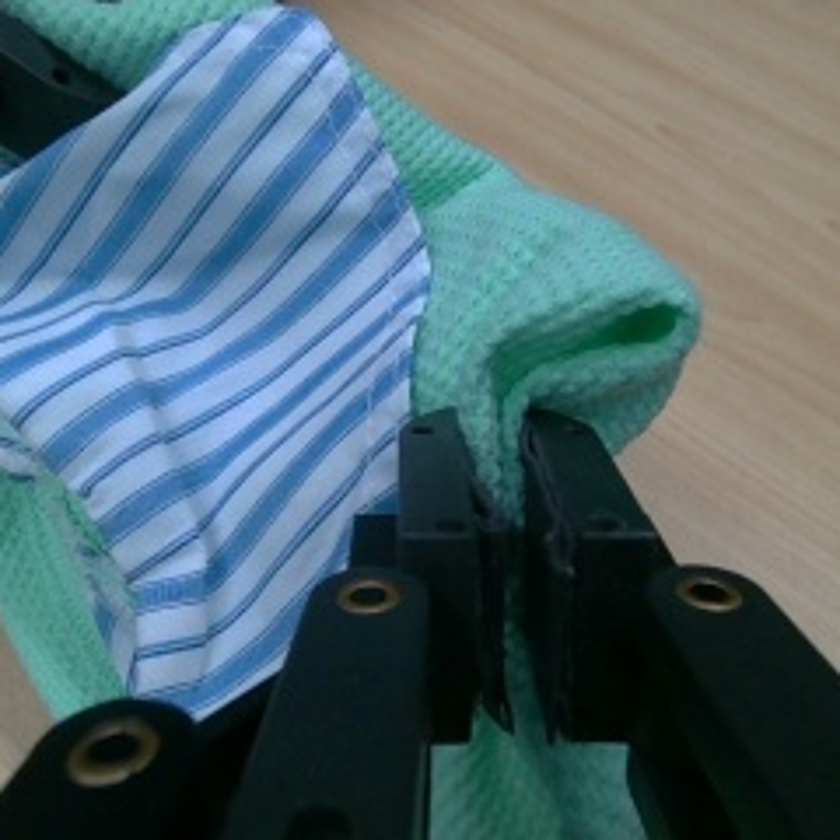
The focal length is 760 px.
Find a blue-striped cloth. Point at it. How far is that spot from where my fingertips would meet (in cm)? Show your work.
Where the fingertips would meet: at (485, 463), depth ≈ 11.2 cm
Blue-striped cloth: at (134, 299), depth ≈ 12.3 cm
Ahead = object depth - fingertip depth = 12.3 - 11.2 = 1.1 cm
Right of the fingertips ≈ -5.6 cm
Down from the fingertips ≈ -2.6 cm
Total distance = √(ahead² + right² + down²) = √(1.1² + (-5.6)² + (-2.6)²) = 6.3 cm
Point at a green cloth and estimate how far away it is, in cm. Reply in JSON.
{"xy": [558, 327], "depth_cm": 9.5}
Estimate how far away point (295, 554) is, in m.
0.101
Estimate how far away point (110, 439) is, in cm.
10.4
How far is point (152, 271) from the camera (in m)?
0.121
